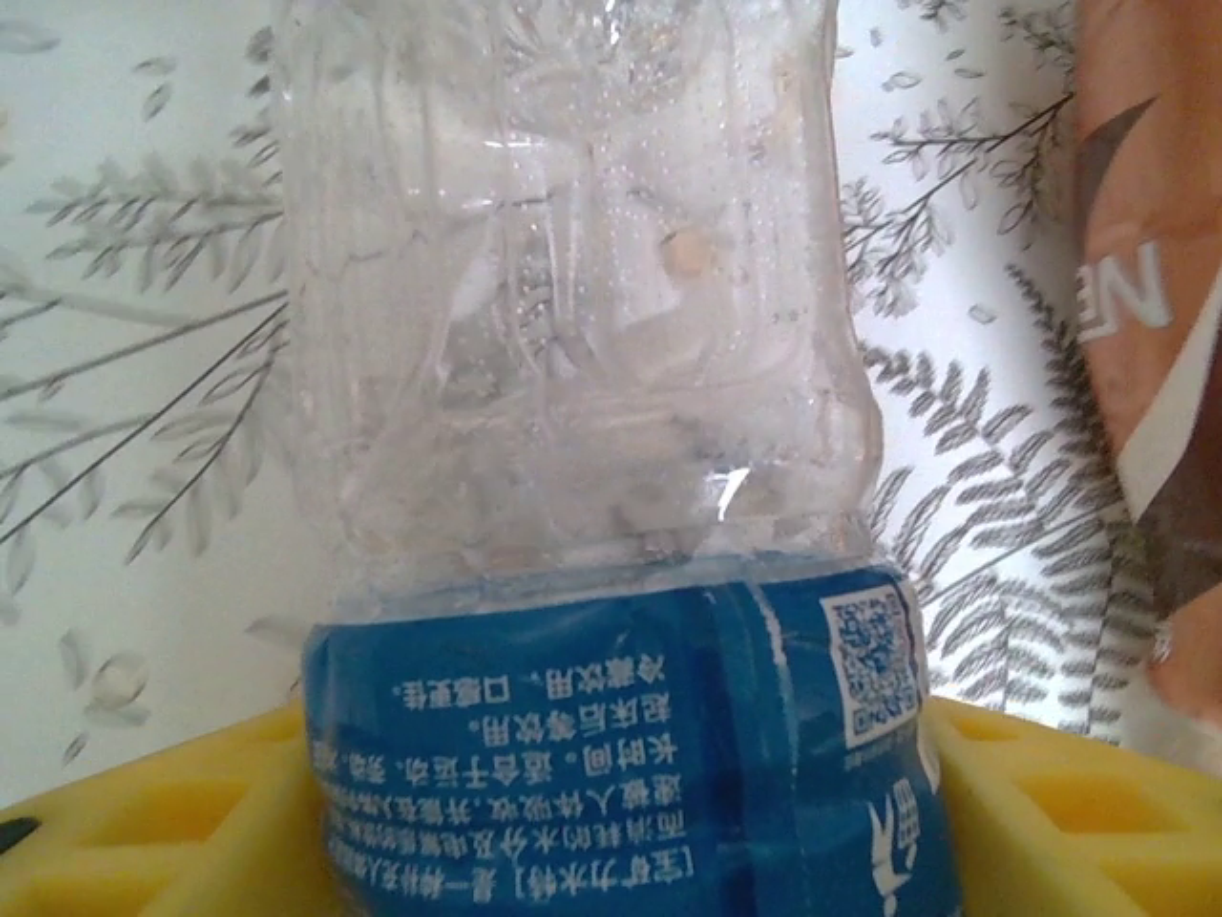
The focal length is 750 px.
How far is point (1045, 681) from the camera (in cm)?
12.9
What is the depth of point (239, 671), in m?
0.105
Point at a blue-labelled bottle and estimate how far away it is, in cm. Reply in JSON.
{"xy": [617, 663], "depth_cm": 6.0}
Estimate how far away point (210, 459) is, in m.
0.107
